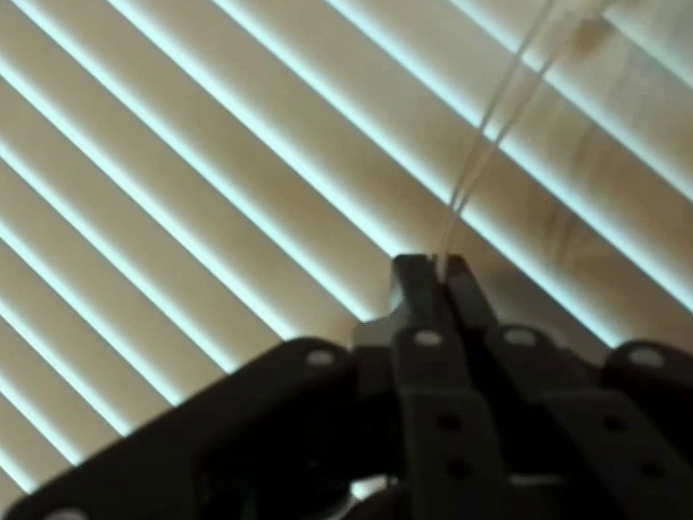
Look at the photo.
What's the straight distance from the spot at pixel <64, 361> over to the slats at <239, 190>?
approximately 8 cm
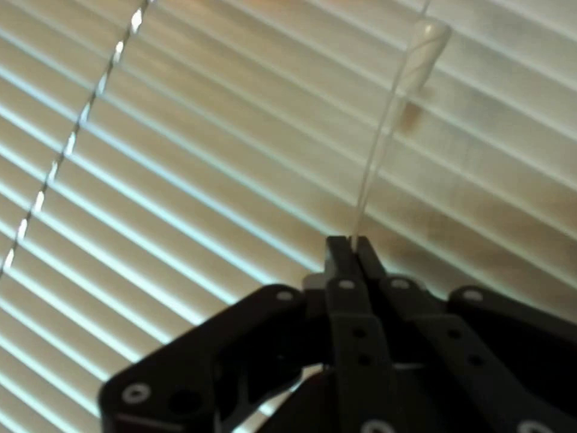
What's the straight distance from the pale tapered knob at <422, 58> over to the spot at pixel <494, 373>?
approximately 16 cm
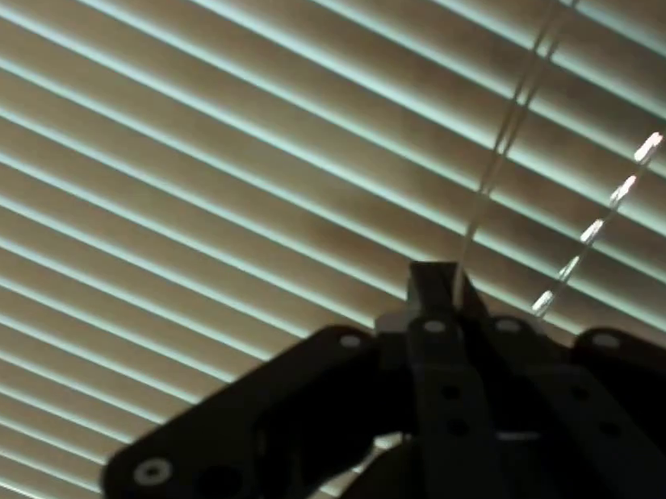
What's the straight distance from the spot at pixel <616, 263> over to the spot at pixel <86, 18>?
approximately 24 cm
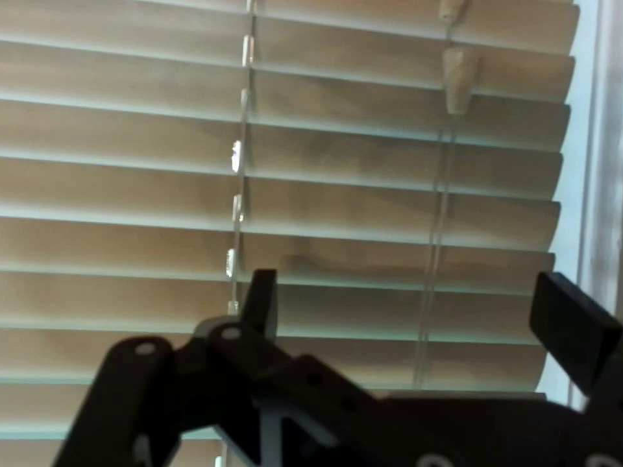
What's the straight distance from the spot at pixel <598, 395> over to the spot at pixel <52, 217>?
approximately 16 cm
